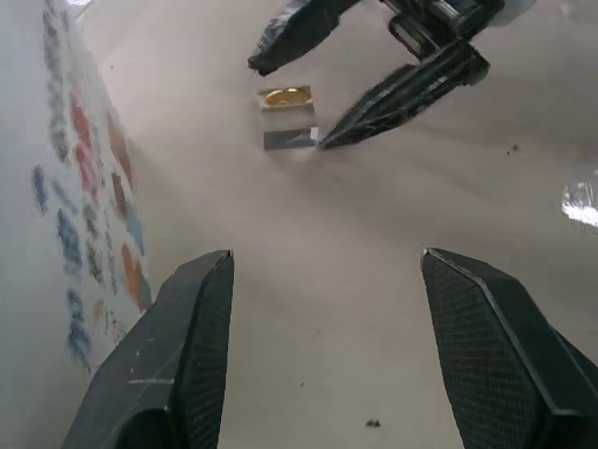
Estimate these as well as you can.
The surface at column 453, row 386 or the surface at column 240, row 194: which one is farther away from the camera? The surface at column 240, row 194
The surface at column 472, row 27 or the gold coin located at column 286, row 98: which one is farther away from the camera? The gold coin located at column 286, row 98
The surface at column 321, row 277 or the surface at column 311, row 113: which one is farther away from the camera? The surface at column 311, row 113
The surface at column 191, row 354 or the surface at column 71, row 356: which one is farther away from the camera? The surface at column 71, row 356
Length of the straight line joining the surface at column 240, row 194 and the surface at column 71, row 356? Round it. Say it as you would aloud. Six inches
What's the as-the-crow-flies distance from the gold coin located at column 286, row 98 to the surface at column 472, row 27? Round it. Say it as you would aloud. Four inches
